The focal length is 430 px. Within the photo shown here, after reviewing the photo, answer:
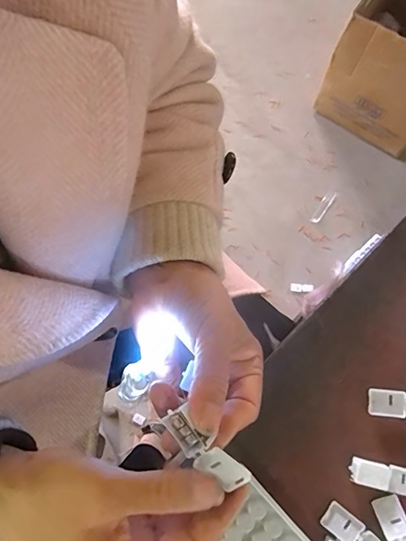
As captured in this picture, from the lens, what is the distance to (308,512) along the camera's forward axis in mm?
313

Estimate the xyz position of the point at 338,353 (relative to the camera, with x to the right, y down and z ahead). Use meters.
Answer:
(0.108, 0.067, 0.339)

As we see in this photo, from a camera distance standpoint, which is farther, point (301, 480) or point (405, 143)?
point (405, 143)

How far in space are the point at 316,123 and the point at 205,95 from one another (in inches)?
37.18

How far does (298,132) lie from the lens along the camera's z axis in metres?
1.22

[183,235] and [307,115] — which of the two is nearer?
[183,235]

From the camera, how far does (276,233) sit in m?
1.15

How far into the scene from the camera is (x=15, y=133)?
7.56 inches

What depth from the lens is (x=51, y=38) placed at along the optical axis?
199 millimetres

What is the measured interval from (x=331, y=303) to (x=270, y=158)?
0.93 meters

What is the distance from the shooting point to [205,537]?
223 mm

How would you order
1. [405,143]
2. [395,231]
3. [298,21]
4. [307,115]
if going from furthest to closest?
[298,21]
[307,115]
[405,143]
[395,231]

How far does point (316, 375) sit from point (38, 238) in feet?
0.76

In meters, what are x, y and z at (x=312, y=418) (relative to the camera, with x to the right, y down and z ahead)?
(0.085, 0.115, 0.327)

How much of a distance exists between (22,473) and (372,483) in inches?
9.70

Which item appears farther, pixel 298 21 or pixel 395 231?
pixel 298 21

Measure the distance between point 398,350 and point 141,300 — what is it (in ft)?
0.70

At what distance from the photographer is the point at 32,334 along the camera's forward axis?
0.22 meters

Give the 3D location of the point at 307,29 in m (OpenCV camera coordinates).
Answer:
(0.312, -0.718, 1.321)

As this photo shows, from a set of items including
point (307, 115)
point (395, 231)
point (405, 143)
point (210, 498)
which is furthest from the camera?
point (307, 115)

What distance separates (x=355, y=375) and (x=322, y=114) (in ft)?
3.38

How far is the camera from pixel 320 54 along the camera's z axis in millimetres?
1283

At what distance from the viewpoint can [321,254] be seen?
112.4 centimetres
